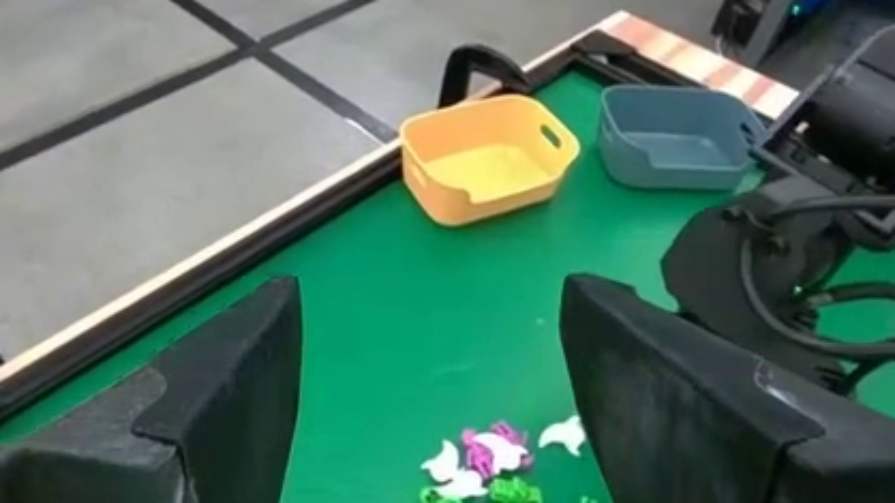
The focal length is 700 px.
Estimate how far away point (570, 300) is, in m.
0.103
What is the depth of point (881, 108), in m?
0.348
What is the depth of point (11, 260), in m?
1.756
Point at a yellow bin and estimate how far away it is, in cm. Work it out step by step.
Location: (493, 150)
Edges: (405, 179), (570, 133)
Apparent size = sqrt((570 - 405)^2 + (179 - 133)^2) = 171 px
Actual size: about 16.9 cm
Depth = focal length * actual size / apparent size = 700 * 16.9 / 171 = 69.2 cm
